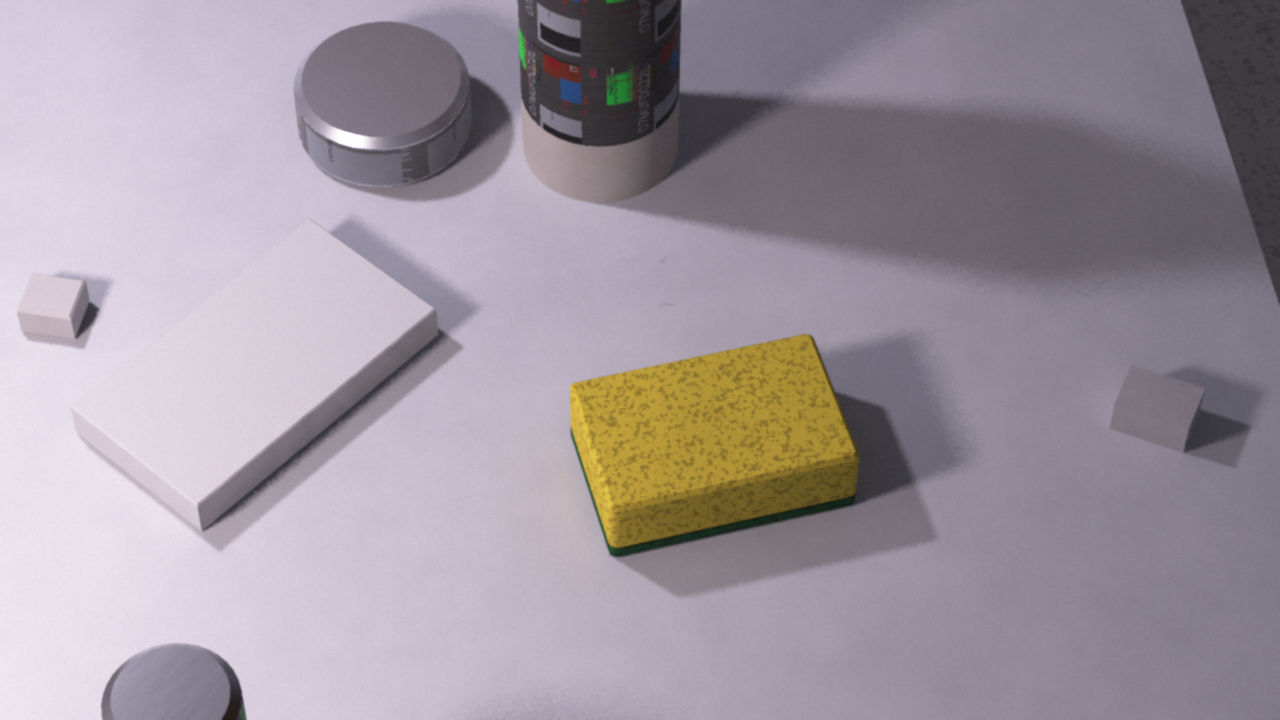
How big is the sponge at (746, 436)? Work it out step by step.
True size ≈ 11.8 cm
Edge pixels: (583, 472), (843, 415)
Size in the image = √((843 - 583)² + (472 - 415)²) = 266 px
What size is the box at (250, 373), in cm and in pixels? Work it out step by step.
True size ≈ 15.3 cm
Edge pixels: (130, 474), (377, 268)
Size in the image = √((377 - 130)² + (474 - 268)²) = 322 px
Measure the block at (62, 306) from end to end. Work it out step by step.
True size ≈ 2.9 cm
Edge pixels: (21, 301), (85, 310)
Size in the image = √((85 - 21)² + (310 - 301)²) = 65 px
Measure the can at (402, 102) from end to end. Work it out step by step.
True size ≈ 8.4 cm
Edge pixels: (296, 109), (470, 99)
Size in the image = √((470 - 296)² + (109 - 99)²) = 174 px
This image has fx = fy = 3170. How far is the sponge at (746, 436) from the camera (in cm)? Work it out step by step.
Depth = focal length × true size / size in the image = 3170 × 11.8 / 266 = 140.6 cm
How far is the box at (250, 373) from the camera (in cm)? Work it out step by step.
Depth = focal length × true size / size in the image = 3170 × 15.3 / 322 = 150.6 cm
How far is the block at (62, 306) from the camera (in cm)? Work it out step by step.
Depth = focal length × true size / size in the image = 3170 × 2.9 / 65 = 141.4 cm
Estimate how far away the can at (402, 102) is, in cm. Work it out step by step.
Depth = focal length × true size / size in the image = 3170 × 8.4 / 174 = 153.0 cm
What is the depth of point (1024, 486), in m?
1.422
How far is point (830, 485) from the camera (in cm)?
139.7
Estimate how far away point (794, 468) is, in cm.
138.3
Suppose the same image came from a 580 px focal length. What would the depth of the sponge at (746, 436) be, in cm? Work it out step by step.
Depth = focal length × true size / size in the image = 580 × 11.8 / 266 = 25.7 cm
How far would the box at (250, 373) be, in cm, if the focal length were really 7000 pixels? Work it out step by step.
Depth = focal length × true size / size in the image = 7000 × 15.3 / 322 = 332.6 cm
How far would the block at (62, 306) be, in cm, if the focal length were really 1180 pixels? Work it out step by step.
Depth = focal length × true size / size in the image = 1180 × 2.9 / 65 = 52.6 cm
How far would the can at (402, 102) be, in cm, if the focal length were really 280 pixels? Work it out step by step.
Depth = focal length × true size / size in the image = 280 × 8.4 / 174 = 13.5 cm
